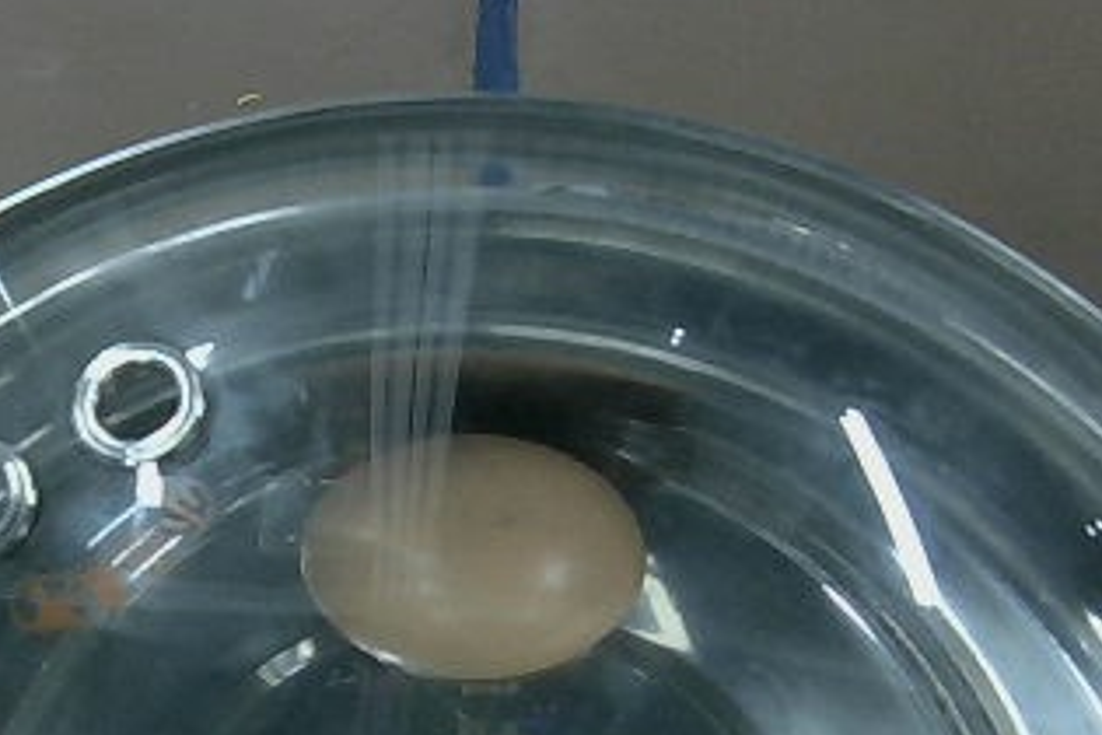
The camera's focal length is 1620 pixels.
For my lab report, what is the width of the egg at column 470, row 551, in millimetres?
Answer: Roughly 60 millimetres.
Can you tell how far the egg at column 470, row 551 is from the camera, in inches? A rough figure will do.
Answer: About 11 inches from the camera.
